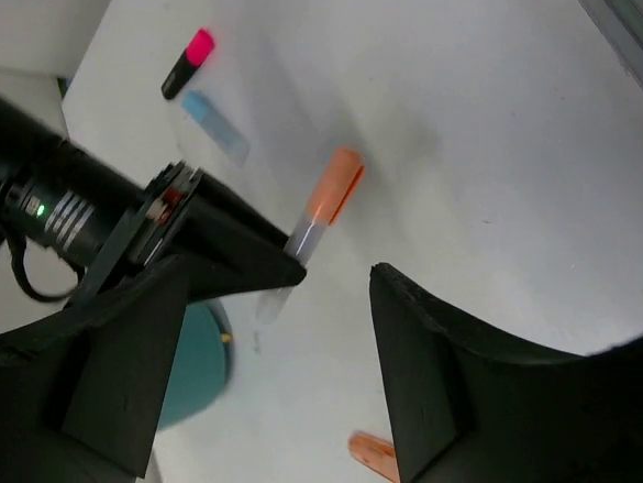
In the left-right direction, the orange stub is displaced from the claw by 7.3 centimetres right.
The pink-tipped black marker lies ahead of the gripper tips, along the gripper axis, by 37.7 centimetres.
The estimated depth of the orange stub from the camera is 35.8 centimetres.
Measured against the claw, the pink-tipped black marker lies left.
